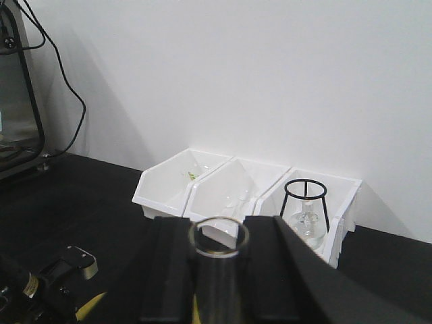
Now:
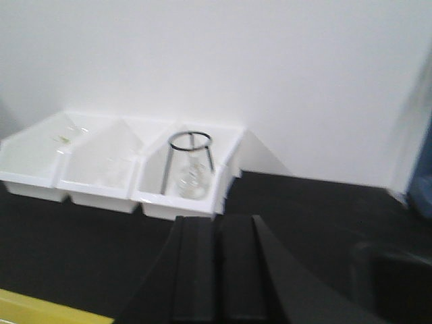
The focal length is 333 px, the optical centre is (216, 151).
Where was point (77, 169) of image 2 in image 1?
[200, 203]
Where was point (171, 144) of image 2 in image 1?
[286, 190]
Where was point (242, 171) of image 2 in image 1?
[355, 225]
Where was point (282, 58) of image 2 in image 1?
[409, 116]
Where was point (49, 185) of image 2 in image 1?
[178, 215]
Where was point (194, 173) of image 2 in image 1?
[307, 222]
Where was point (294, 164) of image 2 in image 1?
[416, 225]
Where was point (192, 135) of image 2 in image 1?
[306, 183]
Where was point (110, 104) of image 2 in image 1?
[229, 146]
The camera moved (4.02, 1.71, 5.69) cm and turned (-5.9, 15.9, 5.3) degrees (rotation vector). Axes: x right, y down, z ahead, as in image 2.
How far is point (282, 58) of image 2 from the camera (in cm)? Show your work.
Match in image 1: (409, 116)
Lens distortion: small
With the camera's turn undone = (409, 116) rotated by (5.9, -15.9, -5.3) degrees = (297, 74)
Parallax in y = 74 − 58 = 16 px
Pixels from centre = 74 − 151 = -77 px
Depth = (focal length × move down − pixels from centre × move ahead) / parallax = (333 × 1.71 − (-77) × 5.69) / 16 = (569.43 − (-438.13)) / 16 = 1007.56 / 16 = 63.0 cm
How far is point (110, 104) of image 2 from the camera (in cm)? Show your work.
Match in image 1: (229, 146)
Lens distortion: small
With the camera's turn undone = (229, 146) rotated by (5.9, -15.9, -5.3) degrees = (133, 114)
Parallax in x = 133 − 110 = 23 px
Pixels from centre = 133 − 216 = -83 px
Depth = (focal length × move right − pixels from centre × move ahead) / parallax = (333 × 4.02 − (-83) × 5.69) / 23 = (1338.66 − (-472.27)) / 23 = 1810.93 / 23 = 78.7 cm
